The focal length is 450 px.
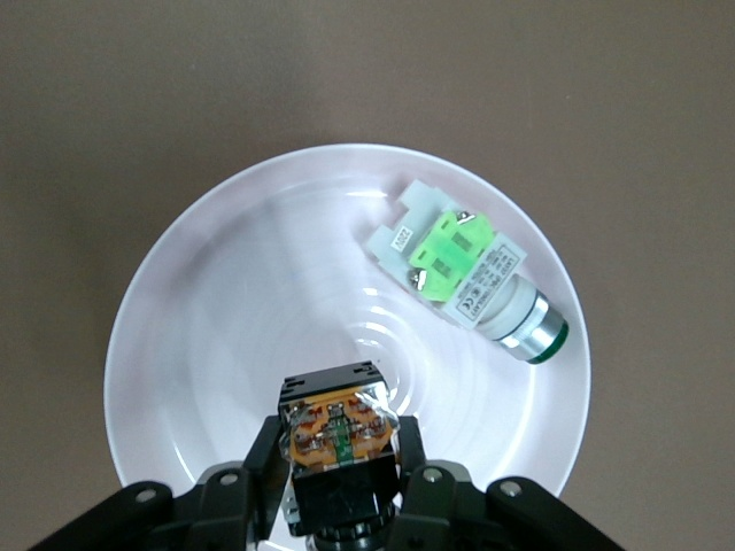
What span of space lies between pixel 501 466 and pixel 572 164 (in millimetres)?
134

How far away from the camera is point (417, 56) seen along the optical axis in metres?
0.182

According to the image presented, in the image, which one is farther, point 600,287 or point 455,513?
point 600,287

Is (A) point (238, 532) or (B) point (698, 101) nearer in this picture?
(A) point (238, 532)

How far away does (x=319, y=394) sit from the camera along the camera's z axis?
13.4 centimetres

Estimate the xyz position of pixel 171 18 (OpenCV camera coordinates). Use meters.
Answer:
(-0.076, -0.099, 0.168)

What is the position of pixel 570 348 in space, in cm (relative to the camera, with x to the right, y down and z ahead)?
(8.2, 2.9, 18.2)

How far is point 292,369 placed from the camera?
0.581 ft

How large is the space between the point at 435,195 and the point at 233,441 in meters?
0.124

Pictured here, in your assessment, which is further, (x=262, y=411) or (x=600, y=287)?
(x=600, y=287)

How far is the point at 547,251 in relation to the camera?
0.173 metres

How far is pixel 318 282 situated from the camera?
178 mm

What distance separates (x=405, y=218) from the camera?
165 mm

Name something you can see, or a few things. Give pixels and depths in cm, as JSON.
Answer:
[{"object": "orange switch", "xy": [341, 431], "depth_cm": 13.2}, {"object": "green-faced switch", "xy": [465, 270], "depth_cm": 15.9}, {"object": "pink plate", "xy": [196, 333], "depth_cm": 17.1}]

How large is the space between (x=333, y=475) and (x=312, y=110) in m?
0.134

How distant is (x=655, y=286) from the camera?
20.2 cm

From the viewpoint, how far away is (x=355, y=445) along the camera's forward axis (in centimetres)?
13.2

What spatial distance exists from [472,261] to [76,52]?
0.166 meters
